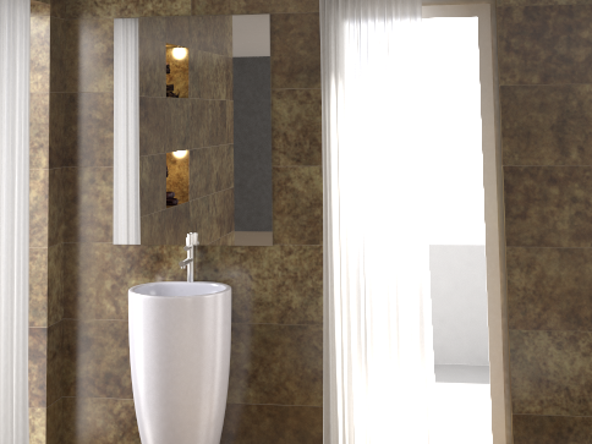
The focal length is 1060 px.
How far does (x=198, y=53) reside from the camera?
497cm

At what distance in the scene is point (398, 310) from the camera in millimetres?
4914

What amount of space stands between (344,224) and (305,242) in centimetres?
21

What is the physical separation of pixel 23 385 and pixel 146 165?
3.64ft

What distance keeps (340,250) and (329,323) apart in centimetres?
33

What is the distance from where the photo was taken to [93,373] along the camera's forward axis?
17.1ft

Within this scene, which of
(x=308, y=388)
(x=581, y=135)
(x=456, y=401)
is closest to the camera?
(x=581, y=135)

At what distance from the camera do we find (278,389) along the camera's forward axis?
5.08 m

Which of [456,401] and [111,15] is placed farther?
[456,401]

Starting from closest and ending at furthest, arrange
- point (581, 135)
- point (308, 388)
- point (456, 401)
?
point (581, 135) < point (308, 388) < point (456, 401)

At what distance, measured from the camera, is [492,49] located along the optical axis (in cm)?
488

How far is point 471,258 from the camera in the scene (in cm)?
744

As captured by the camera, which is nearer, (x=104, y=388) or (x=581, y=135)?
(x=581, y=135)

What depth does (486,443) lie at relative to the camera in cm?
583

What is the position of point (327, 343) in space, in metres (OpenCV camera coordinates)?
(0.14, 0.52, 4.97)

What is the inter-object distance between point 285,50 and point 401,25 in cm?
56

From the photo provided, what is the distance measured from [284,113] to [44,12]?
48.3 inches

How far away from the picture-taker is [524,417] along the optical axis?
4.92 metres

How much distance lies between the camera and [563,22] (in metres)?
4.71

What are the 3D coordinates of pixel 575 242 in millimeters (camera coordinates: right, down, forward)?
(1226, 79, 4802)

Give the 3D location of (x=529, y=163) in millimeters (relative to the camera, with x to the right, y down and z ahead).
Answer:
(1039, -265, 4796)

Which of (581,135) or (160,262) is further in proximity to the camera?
(160,262)

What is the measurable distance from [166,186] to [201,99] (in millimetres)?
440
